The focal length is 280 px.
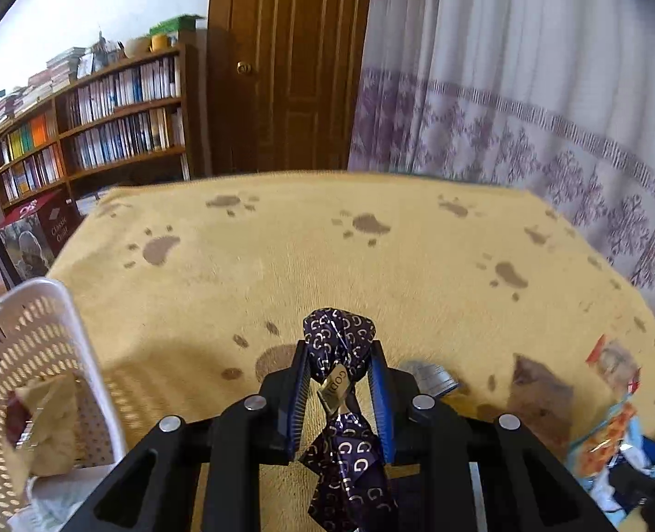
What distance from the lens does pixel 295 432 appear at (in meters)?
0.07

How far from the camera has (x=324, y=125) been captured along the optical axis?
145.1 cm

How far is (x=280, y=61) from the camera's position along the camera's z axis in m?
1.18

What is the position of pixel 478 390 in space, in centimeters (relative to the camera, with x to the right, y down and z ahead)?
(10.4, 8.5, 16.2)

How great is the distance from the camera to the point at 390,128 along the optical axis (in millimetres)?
1149

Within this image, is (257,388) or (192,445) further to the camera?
(257,388)

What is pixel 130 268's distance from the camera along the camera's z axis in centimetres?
21.7

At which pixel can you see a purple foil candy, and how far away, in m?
[339,340], 0.109 m

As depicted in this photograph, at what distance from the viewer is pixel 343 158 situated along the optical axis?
1591 millimetres

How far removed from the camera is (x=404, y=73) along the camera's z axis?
38.61 inches

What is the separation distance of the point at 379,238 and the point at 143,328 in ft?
0.77

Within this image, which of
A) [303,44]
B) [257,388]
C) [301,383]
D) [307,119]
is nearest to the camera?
[301,383]

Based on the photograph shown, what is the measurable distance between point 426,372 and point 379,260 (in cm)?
12.5

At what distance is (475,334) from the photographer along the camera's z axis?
0.657ft

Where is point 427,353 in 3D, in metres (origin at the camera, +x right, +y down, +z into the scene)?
(0.071, 0.062, 0.186)

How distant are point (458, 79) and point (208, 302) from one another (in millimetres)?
1027

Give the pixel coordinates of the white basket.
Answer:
(58, 345)

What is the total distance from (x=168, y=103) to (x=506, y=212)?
4.536 feet

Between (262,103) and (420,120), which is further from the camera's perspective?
(262,103)
